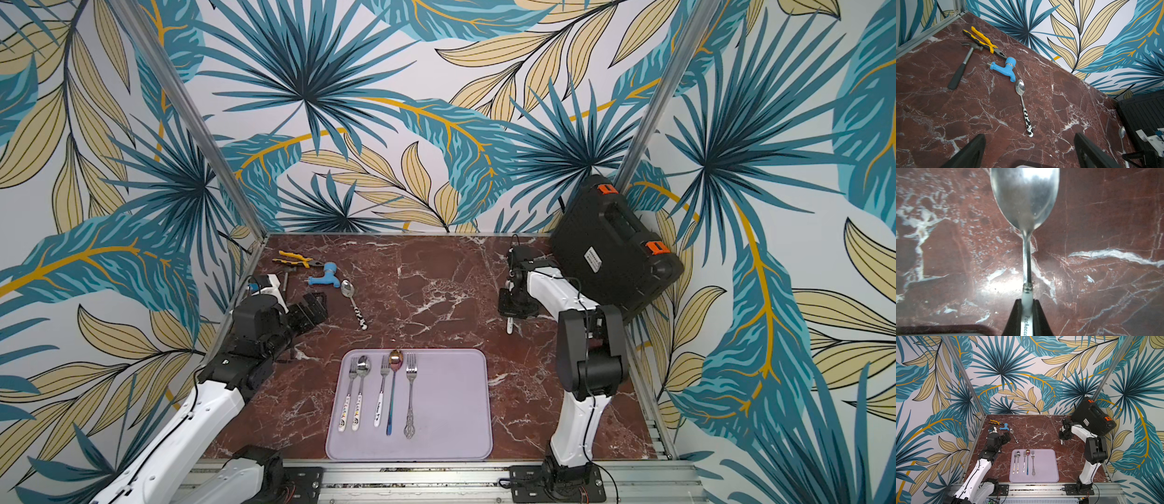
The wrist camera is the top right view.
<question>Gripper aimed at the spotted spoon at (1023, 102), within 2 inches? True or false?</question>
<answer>false</answer>
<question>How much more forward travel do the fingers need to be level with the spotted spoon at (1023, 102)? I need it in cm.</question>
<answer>20.6</answer>
